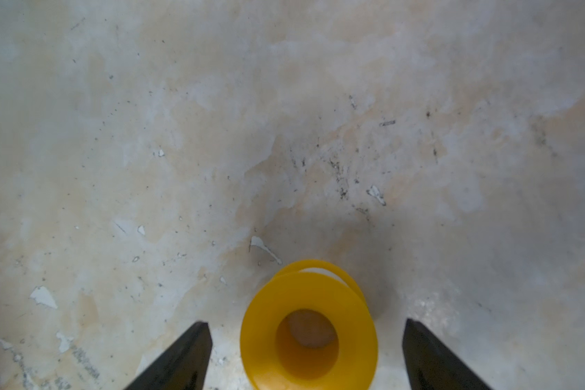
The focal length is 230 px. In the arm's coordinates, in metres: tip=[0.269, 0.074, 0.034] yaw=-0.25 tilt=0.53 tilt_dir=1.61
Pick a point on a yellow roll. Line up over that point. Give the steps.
Yellow roll: at (304, 379)
Spot straight below the gripper: (307, 308)
Gap right in the image ~ 0.003 m
Gap up in the image ~ -0.017 m
Image right, in the arm's axes = (cos(yaw), sin(yaw)) = (cos(-0.25), sin(-0.25)) = (0.969, -0.247)
Image up, in the arm's axes = (-sin(yaw), cos(yaw)) = (0.247, 0.969)
Move = gap right * image right + gap up * image up = 0.003 * (0.969, -0.247) + (-0.017) * (0.247, 0.969) = (-0.001, -0.017) m
Target = tip + move = (0.269, 0.074) + (-0.001, -0.017) = (0.268, 0.057) m
Distance to move = sqrt((-0.001)**2 + (-0.017)**2) = 0.017 m
Lined up before the move (within 0.02 m)? 0.017 < 0.02, so yes
